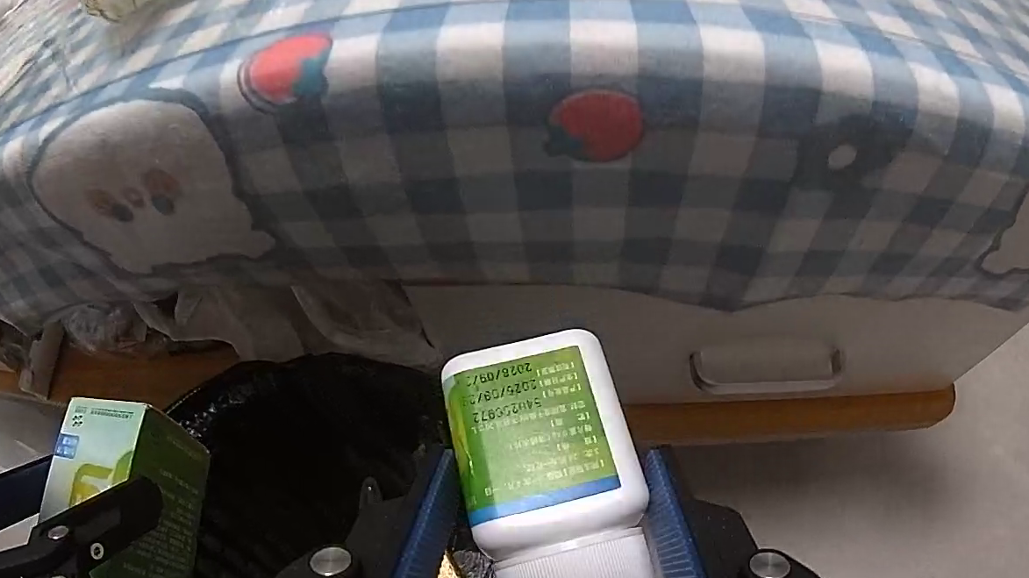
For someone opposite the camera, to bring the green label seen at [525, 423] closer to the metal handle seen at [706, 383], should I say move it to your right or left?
left
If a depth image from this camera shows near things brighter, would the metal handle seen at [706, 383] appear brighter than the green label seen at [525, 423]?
no
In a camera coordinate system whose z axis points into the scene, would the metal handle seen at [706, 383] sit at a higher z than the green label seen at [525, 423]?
yes
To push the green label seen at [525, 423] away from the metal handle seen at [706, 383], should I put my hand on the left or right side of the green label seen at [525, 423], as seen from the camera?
right
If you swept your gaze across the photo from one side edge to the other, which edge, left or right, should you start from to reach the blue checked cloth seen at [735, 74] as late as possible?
left
